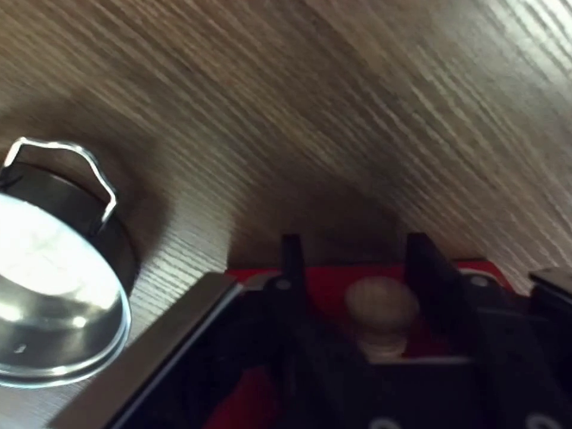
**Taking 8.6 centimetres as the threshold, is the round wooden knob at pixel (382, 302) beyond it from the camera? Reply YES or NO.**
YES

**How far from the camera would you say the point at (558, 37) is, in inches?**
Maybe 5.6 inches.

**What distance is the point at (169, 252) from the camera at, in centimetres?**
Roughly 19.3 centimetres from the viewpoint.

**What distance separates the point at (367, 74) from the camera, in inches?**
6.0 inches or so.

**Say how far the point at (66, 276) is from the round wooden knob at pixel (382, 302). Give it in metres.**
The distance is about 0.143 metres.

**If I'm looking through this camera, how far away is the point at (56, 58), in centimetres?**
The camera is 15.1 centimetres from the point at (56, 58).

